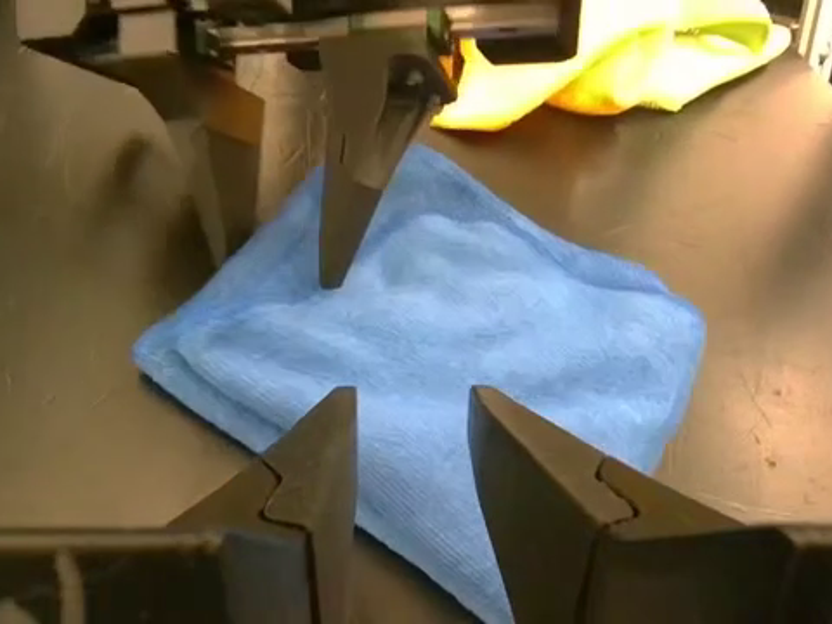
to reach the yellow cloth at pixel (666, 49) the gripper should move how much each direction in its frame
I need it in millimeters. No need to be exact. Spell it out. -> One hundred fifty-nine millimetres right, then ninety-one millimetres up, then two hundred fifty-one millimetres forward
Distance from the jaw tips to the blue microfiber towel at pixel (474, 302) along the approach axis, in millimeters? No need to be exact. Spell it out. -> One hundred two millimetres
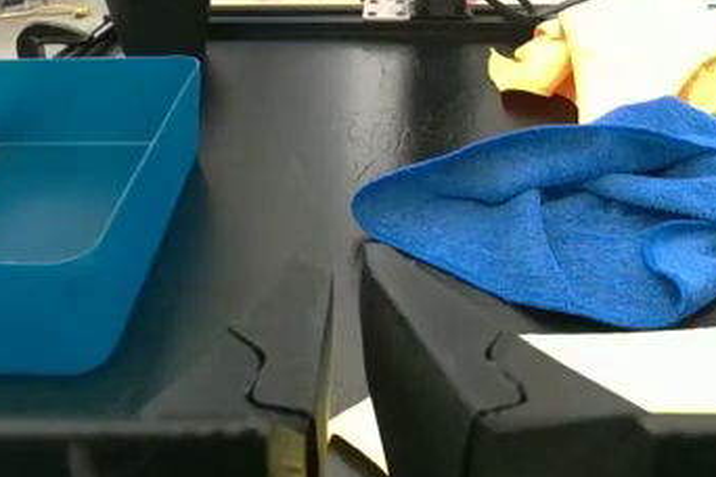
Distance from the jaw tips to the blue microfiber towel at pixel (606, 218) along the approach axis, in millimeters? No need to be exact. Spell it out. -> Two hundred fifty-three millimetres
